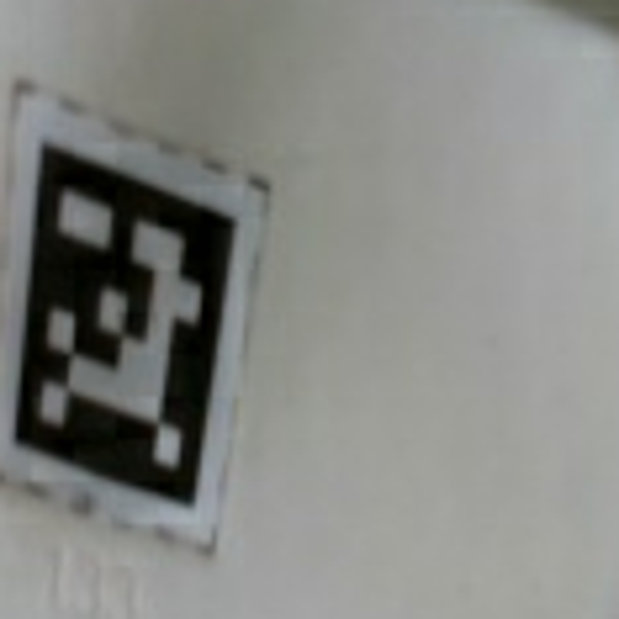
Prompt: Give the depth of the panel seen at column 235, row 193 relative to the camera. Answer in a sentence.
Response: The range from the camera to the panel seen at column 235, row 193 is 8.2 cm.

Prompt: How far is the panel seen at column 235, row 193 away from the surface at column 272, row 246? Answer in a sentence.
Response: The segment joining the panel seen at column 235, row 193 and the surface at column 272, row 246 has a length of 0.5 cm.

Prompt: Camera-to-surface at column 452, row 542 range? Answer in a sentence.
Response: The distance between the camera and the surface at column 452, row 542 comes out to 9.3 cm.

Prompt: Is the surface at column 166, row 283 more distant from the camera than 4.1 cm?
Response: yes

